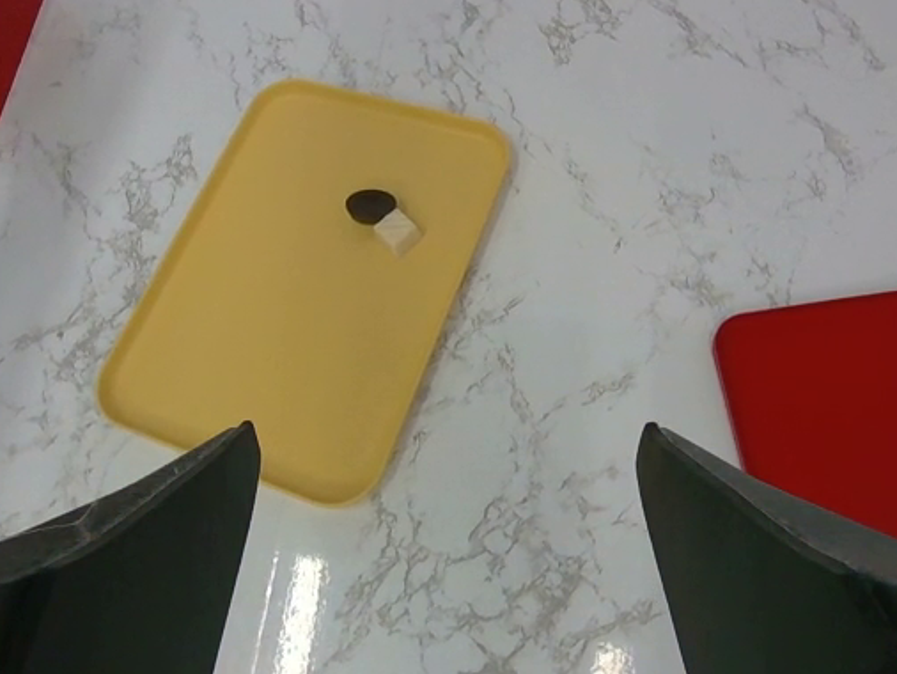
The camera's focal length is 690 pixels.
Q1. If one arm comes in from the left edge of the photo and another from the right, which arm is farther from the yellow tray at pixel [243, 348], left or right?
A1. Right.

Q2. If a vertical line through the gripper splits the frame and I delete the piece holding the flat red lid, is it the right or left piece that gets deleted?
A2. Right.

